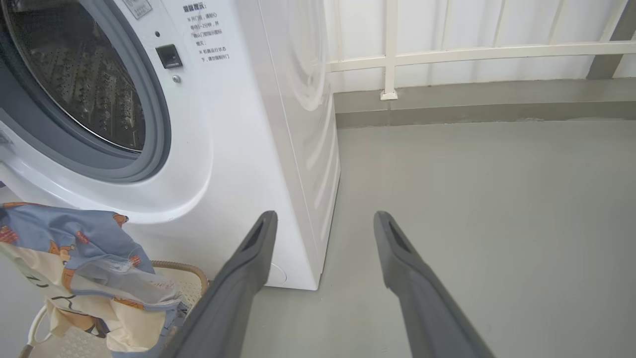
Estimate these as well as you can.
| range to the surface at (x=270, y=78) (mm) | 255 |
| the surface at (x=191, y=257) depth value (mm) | 481 |
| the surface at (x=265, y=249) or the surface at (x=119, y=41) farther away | surface at (x=119, y=41) |
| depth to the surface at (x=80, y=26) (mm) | 498 |
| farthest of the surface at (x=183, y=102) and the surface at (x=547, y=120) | surface at (x=547, y=120) |
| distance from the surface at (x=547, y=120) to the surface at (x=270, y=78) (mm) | 1066 |
